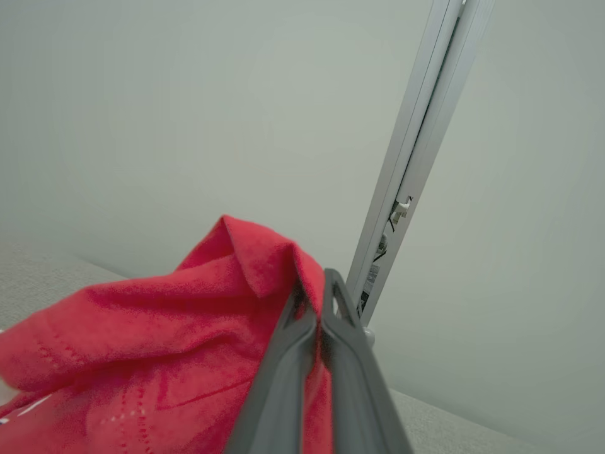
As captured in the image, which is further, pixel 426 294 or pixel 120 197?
pixel 120 197

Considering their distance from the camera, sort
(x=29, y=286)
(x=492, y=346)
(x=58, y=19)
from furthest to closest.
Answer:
(x=58, y=19) → (x=492, y=346) → (x=29, y=286)

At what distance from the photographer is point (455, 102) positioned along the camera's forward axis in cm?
42.4

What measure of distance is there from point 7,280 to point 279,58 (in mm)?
443

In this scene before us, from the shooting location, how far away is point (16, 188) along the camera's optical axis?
708 mm

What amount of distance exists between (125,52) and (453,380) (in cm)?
83.9

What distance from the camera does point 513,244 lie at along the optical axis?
447 millimetres

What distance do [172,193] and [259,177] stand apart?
0.651 ft

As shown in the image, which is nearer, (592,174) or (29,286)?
(29,286)

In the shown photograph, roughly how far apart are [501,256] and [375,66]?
0.336 meters

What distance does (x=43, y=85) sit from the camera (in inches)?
24.28

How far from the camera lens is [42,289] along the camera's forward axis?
31.3 cm

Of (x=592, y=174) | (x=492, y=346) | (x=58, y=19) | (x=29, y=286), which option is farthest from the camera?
(x=58, y=19)

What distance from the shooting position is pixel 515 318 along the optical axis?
47.3 cm

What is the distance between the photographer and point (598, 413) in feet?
1.494

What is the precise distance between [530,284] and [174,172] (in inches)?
25.49

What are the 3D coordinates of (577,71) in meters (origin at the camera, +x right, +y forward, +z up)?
(0.337, 0.369, 0.191)

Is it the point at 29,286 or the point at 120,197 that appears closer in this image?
the point at 29,286

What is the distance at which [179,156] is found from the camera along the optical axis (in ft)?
1.979

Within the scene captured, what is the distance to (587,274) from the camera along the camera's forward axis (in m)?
0.418

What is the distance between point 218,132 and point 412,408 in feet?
1.660

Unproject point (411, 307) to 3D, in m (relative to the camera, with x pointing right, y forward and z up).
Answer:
(0.194, 0.539, -0.144)

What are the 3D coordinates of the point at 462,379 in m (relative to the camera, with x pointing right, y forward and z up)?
(0.295, 0.536, -0.280)
